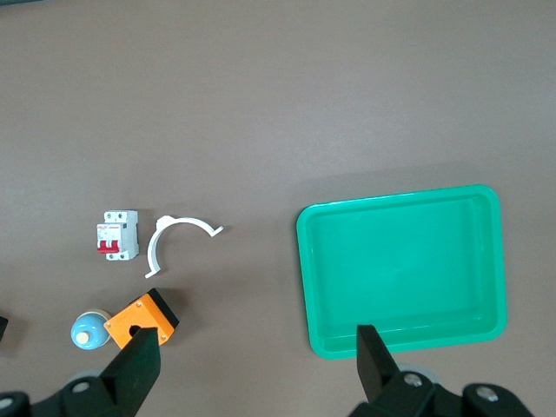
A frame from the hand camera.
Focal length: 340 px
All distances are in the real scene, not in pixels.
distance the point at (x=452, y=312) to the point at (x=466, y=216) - 17 centimeters
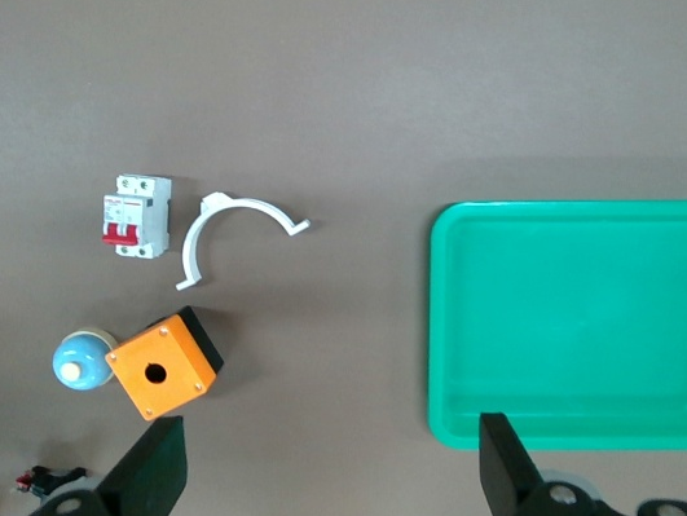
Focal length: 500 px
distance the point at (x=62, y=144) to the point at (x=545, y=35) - 49 centimeters
